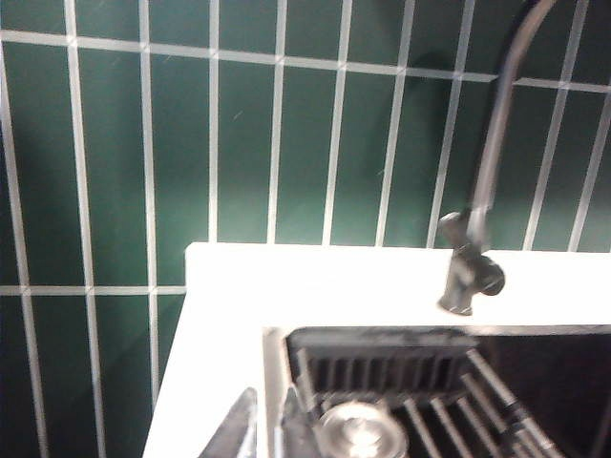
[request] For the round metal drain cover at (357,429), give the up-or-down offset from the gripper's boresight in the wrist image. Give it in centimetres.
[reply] Down 29.4 centimeters
